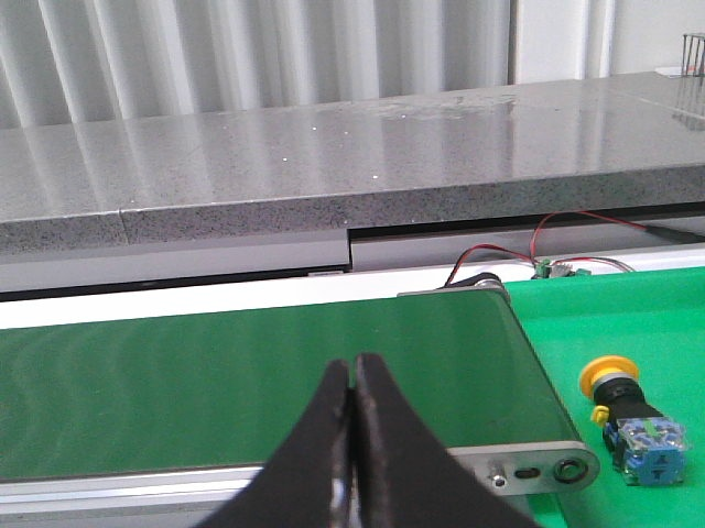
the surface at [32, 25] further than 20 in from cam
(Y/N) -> Y.
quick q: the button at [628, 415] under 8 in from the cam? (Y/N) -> N.
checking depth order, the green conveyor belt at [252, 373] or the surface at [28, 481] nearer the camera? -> The surface at [28, 481].
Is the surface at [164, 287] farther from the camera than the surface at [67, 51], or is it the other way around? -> The surface at [67, 51].
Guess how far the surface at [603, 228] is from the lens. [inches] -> 22.5 in.
